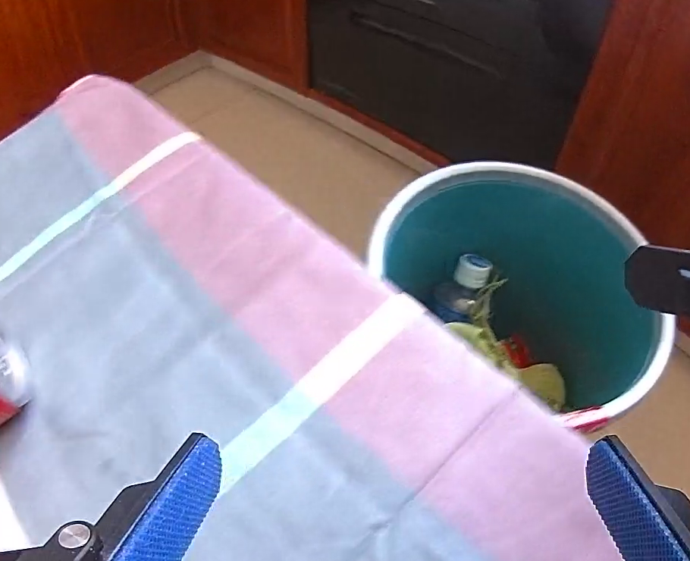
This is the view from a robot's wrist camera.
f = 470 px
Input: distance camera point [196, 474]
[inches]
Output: ~3.8 in
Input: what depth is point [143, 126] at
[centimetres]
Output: ~33.5 cm
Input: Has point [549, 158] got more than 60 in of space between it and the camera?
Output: no
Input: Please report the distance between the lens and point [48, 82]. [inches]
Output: ~38.2 in
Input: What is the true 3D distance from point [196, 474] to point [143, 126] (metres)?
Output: ~0.318 m
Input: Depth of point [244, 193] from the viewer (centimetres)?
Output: ~28.1 cm
